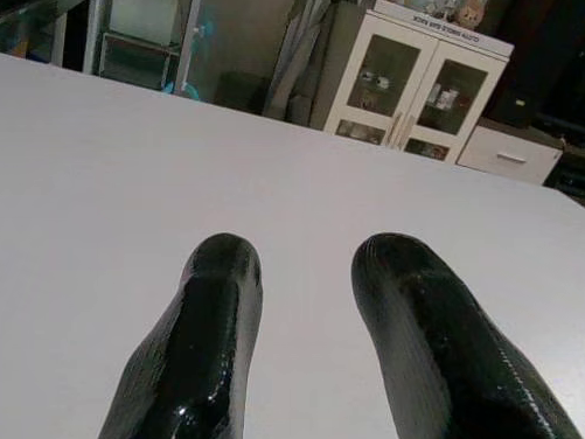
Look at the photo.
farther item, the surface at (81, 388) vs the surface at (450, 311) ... the surface at (81, 388)
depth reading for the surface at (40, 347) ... 19.2 cm
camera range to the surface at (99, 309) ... 22.2 cm
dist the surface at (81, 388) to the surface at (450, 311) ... 16.2 cm
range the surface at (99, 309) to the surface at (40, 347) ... 3.4 cm
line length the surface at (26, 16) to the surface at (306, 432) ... 98.9 cm
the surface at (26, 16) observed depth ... 88.8 cm
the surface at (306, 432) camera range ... 19.6 cm
